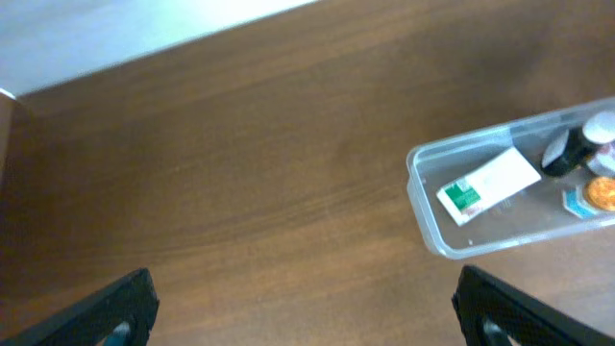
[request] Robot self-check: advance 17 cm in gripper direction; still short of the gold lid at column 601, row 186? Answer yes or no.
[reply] Yes
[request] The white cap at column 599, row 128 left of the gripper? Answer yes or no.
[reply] No
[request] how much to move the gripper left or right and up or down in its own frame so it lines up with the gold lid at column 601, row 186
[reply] Right by 35.0 cm / down by 10.4 cm
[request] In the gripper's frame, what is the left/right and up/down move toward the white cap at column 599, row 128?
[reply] Right by 32.0 cm / down by 3.2 cm
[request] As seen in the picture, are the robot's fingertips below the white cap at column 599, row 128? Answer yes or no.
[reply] Yes
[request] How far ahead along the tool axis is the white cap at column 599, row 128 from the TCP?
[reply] 25.6 cm
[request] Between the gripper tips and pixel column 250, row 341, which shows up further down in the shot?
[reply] Pixel column 250, row 341
